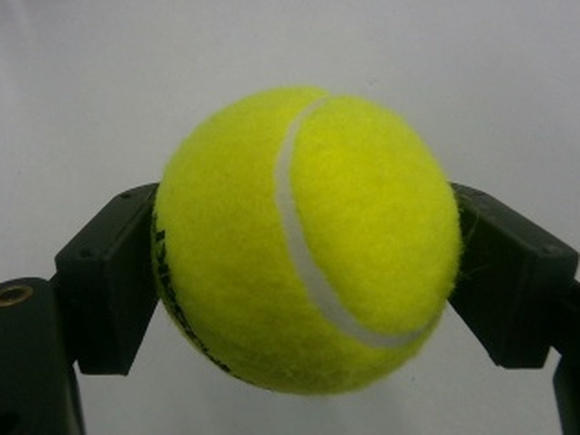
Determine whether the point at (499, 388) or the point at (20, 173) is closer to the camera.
point at (499, 388)
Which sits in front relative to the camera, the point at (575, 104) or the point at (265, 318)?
point at (265, 318)
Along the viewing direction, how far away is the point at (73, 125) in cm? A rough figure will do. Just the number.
20
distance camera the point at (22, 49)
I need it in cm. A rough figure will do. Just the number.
21
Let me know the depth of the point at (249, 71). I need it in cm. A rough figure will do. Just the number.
20
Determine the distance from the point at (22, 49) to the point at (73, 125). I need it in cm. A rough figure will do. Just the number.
6
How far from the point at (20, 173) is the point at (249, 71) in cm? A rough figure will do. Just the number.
13
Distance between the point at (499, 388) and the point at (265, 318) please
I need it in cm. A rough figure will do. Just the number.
14
